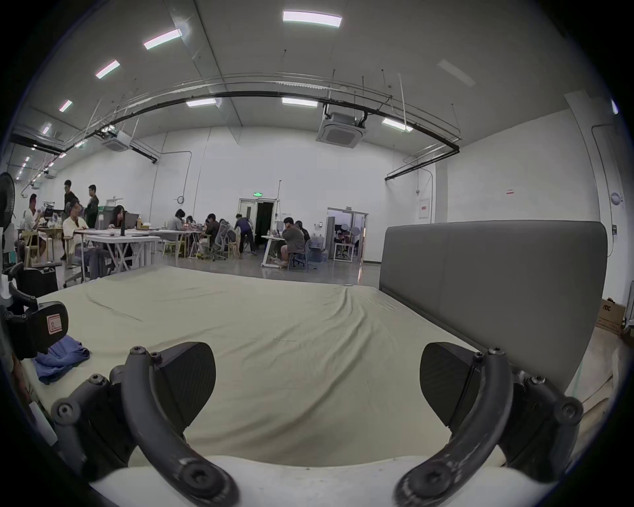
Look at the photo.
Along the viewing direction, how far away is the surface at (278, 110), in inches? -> approximately 212.2 inches
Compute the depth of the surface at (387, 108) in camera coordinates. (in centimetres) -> approximately 427.6 centimetres
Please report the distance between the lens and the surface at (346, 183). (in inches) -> approximately 287.3 inches
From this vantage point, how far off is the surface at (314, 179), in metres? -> approximately 7.104 metres
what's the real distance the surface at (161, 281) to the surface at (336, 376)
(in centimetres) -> approximately 114.0 centimetres
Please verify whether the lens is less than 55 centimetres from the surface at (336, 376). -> yes
